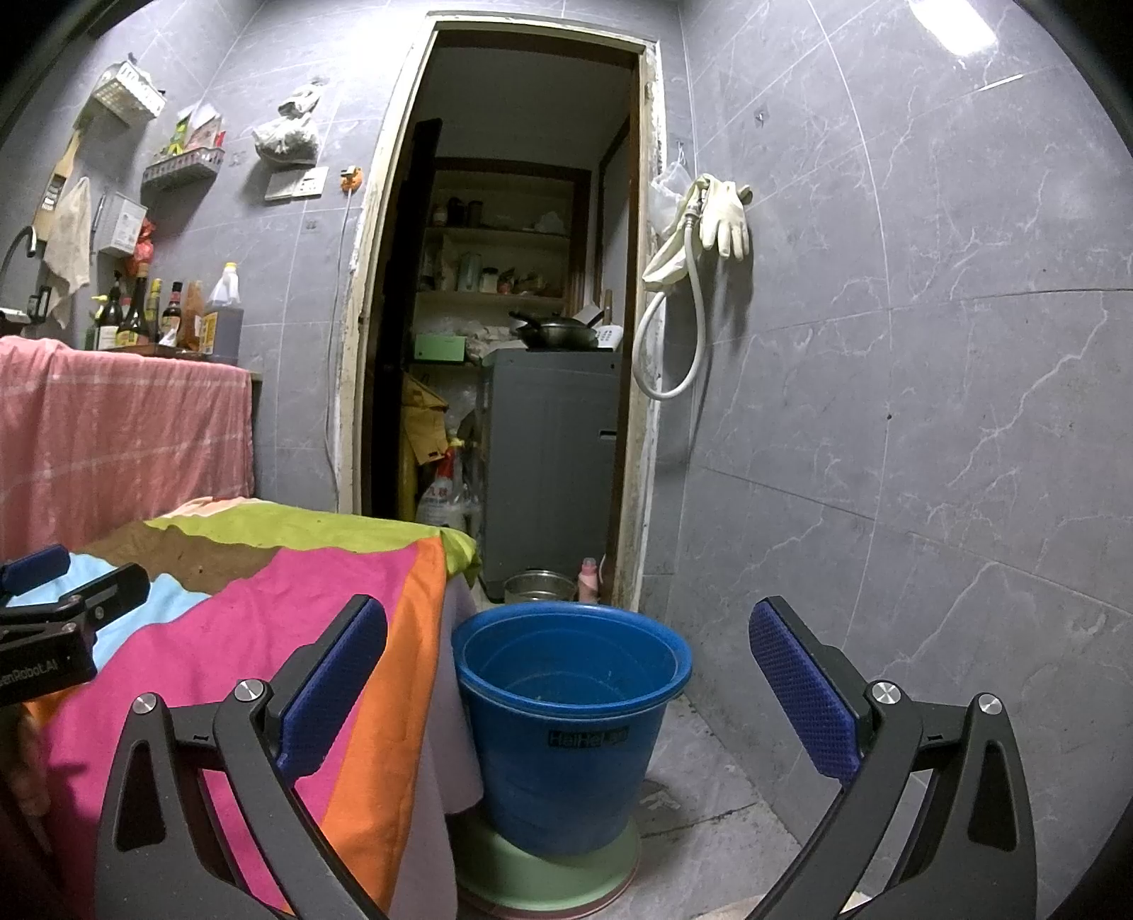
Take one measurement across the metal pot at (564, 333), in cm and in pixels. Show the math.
Actual size ≈ 30.0 cm
Edges: (517, 329), (597, 339)
Size in pixels = √((597 - 517)² + (339 - 329)²) = 81 px
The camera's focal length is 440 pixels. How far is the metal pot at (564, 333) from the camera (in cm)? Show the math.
Depth = focal length × actual size / size in pixels = 440 × 30.0 / 81 = 163.0 cm
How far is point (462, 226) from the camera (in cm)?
200.2
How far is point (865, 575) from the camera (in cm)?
48.7
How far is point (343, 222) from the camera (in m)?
0.818
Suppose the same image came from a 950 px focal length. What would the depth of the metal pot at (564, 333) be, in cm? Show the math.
Depth = focal length × actual size / size in pixels = 950 × 30.0 / 81 = 351.9 cm
